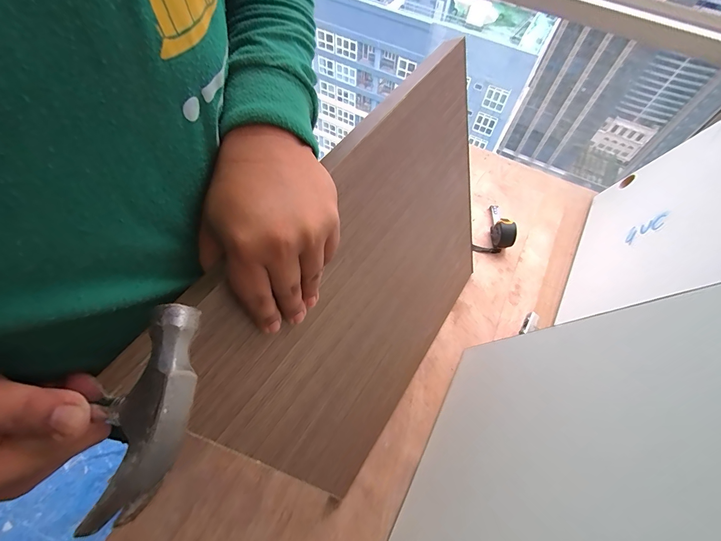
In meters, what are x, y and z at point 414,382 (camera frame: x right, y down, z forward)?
(0.095, 0.199, 0.593)

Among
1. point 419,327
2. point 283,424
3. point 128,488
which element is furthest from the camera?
point 419,327

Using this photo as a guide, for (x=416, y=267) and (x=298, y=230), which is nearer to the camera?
(x=298, y=230)

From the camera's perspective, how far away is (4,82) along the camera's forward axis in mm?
125

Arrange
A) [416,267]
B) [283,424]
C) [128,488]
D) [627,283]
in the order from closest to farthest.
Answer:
[128,488], [283,424], [416,267], [627,283]

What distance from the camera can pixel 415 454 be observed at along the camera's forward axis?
555 mm

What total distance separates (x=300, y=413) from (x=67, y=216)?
0.26m

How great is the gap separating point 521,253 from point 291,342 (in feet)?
2.00

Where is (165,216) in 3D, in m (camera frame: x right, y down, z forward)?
(-0.121, -0.033, 0.208)

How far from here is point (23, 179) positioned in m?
0.14

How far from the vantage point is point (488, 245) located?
2.438ft

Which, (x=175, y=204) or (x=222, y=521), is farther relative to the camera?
(x=222, y=521)

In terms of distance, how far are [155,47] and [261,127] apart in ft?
0.25

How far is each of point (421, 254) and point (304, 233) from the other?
272 millimetres

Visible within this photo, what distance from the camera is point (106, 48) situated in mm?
143

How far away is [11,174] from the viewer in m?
0.14

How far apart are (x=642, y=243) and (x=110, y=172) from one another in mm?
926

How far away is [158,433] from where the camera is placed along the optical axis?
149mm

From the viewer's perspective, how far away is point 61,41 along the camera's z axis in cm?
13.2

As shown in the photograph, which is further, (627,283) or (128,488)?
(627,283)

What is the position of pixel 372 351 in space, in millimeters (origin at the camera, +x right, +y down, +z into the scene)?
(16, 106, 437)

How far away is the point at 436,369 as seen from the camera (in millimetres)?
607

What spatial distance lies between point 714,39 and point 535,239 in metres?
0.50
